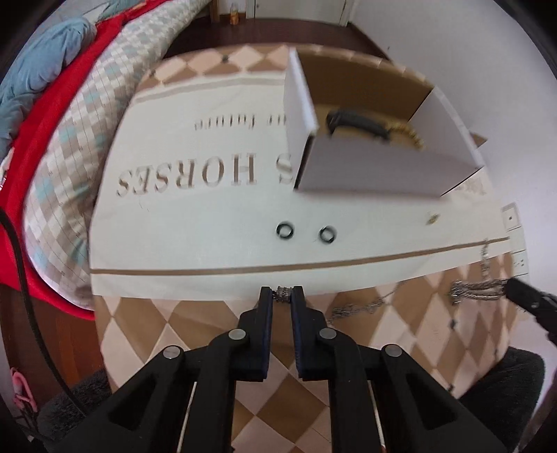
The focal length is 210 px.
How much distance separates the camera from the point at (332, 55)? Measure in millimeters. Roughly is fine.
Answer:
Around 147 mm
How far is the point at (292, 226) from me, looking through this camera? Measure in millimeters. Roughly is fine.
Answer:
Around 167 mm
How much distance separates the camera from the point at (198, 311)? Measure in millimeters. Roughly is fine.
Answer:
Around 146 mm
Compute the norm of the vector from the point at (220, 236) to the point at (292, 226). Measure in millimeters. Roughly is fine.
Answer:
Around 57 mm
